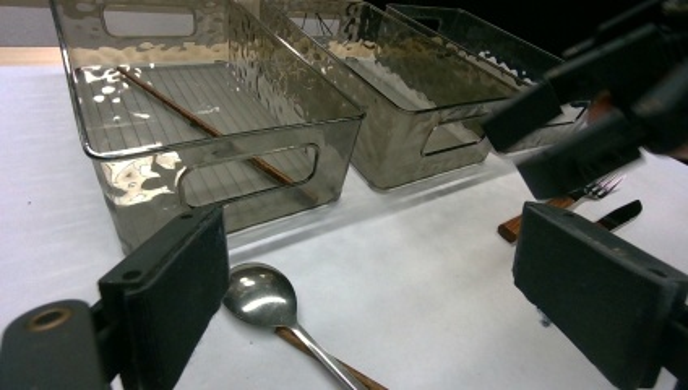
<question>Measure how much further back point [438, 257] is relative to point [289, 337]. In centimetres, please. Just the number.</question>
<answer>6.8</answer>
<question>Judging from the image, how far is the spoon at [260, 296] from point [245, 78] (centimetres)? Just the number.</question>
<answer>26.3</answer>
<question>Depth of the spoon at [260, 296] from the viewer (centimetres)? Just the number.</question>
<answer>19.8</answer>
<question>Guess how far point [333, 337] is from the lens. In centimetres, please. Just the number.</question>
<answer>19.2</answer>
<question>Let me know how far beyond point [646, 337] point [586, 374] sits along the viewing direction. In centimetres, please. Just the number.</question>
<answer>14.3</answer>
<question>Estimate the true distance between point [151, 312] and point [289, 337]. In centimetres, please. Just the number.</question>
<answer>13.9</answer>
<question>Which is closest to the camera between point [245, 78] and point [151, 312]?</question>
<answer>point [151, 312]</answer>
